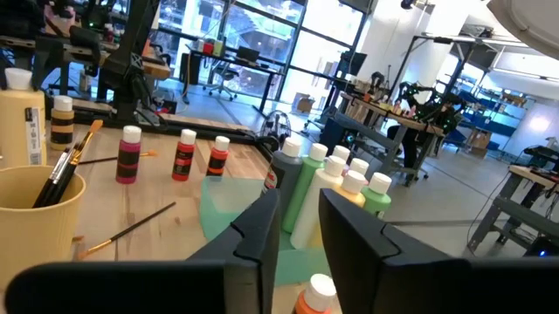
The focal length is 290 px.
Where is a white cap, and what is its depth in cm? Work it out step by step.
Position in the image: (319, 296)
Endpoints: (307, 287), (333, 299)
Apparent size = √((333 - 307)² + (299 - 287)²) = 29 px
Real size ≈ 2.5 cm
Depth = focal length × real size / apparent size = 290 × 2.5 / 29 = 25.0 cm
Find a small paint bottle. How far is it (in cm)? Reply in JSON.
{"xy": [131, 145], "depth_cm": 47.1}
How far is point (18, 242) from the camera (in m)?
0.252
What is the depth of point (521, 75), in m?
4.892
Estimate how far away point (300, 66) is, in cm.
506.0
